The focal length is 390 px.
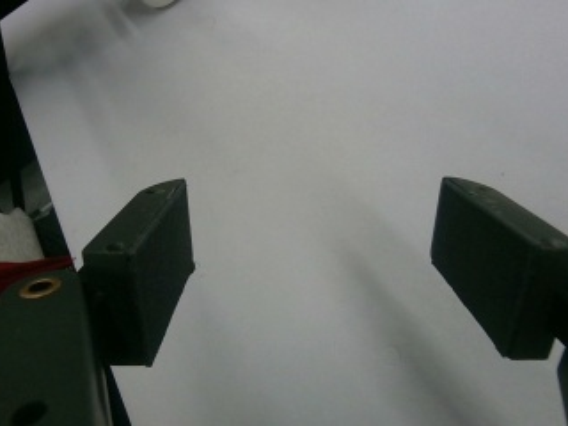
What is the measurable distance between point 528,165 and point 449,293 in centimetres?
6.6

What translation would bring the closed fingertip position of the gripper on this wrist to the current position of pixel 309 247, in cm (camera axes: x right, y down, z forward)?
(0.2, 0.9, 6.2)

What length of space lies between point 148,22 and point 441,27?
0.25 m

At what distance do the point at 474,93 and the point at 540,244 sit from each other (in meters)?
0.15

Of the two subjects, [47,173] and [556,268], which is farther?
[47,173]

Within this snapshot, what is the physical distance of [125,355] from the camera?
7.6 centimetres

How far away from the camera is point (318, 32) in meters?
0.26

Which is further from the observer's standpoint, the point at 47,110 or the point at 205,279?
the point at 47,110

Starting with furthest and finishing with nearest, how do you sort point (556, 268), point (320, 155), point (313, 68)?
point (313, 68) → point (320, 155) → point (556, 268)

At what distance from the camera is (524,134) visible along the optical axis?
169mm

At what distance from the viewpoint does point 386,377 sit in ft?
0.45

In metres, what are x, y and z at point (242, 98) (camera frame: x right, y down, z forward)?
(-0.026, -0.073, 0.244)

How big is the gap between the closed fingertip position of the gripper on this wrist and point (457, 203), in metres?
0.04

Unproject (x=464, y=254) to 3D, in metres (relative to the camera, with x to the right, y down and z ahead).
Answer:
(0.042, 0.010, 0.090)

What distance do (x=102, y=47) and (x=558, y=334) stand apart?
0.39 m

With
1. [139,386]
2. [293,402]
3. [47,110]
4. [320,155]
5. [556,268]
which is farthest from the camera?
[47,110]

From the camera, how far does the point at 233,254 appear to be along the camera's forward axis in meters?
0.19

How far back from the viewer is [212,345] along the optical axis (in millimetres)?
165

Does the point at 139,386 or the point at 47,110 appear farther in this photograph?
the point at 47,110

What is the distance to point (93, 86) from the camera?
0.31 metres

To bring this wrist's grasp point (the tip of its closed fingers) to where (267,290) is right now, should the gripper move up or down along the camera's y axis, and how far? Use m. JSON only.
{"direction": "down", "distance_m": 0.028}

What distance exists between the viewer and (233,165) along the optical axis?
21.6 centimetres

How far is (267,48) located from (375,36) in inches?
2.89

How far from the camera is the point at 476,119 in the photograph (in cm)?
18.1

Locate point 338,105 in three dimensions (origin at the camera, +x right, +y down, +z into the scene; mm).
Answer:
(30, -60, 215)

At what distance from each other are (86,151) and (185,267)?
0.21 meters

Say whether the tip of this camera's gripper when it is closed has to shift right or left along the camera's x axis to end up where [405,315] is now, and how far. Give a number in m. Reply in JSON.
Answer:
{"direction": "right", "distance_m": 0.037}
